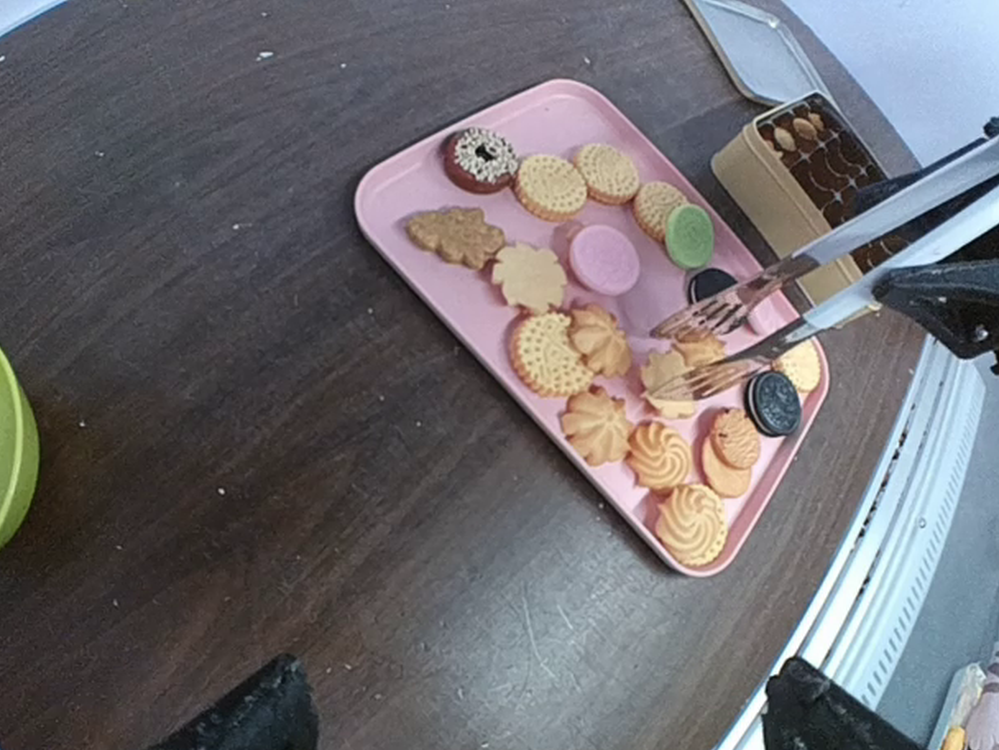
**Question:** Would a gripper entering from the left border of the photo reach the black cookie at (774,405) sooner than one entering from the right border?
A: no
B: yes
**Answer:** A

**Question:** Which direction, right or left from the camera's perspective, does the pink sandwich disc travel if someone pushes it directly away from the black cookie?
A: left
B: right
**Answer:** A

**Question:** Sweeping a ruler's edge top-to-bottom across the picture, which object does it meet first, the pink sandwich disc or the black cookie?
A: the pink sandwich disc
B: the black cookie
**Answer:** A

**Question:** Reading the image from its top edge downward, does the pink sandwich disc come after the black cookie?
A: no
B: yes
**Answer:** A

